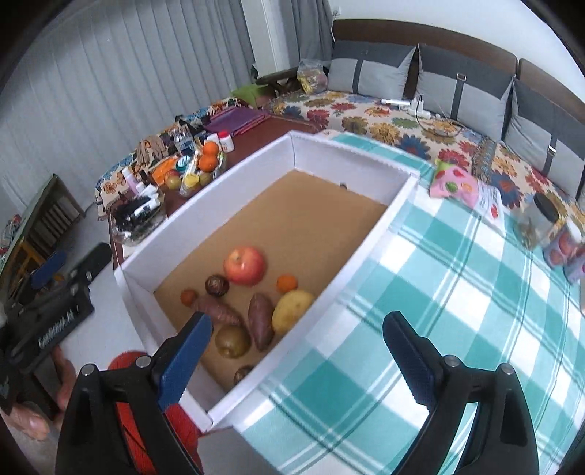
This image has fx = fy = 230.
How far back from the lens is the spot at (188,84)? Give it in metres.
I'd say 1.923 metres.

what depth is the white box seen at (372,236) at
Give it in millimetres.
Roughly 278 millimetres from the viewpoint.

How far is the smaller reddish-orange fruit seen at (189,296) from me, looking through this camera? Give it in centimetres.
The camera is 35.1 centimetres from the smaller reddish-orange fruit seen at (189,296).

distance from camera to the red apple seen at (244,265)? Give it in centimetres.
It's 33.7 centimetres away.

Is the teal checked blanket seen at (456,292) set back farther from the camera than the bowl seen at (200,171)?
No.

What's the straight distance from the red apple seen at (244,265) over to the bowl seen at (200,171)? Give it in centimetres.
Around 50.2 centimetres.

